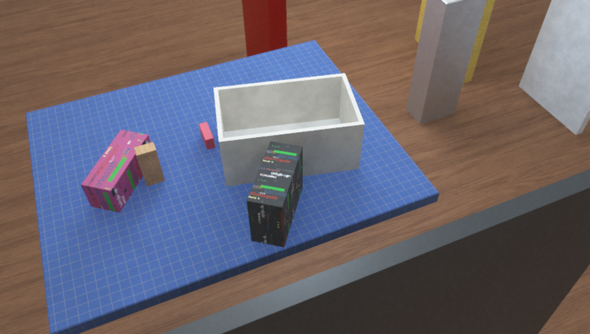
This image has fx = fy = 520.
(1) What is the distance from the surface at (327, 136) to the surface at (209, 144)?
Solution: 0.271 m
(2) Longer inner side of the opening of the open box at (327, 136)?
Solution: 0.260 m
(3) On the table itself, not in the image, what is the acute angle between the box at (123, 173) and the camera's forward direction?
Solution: 15°
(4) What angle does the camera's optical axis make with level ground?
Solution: 47°
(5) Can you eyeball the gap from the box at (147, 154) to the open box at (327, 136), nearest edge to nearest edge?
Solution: 0.121 m
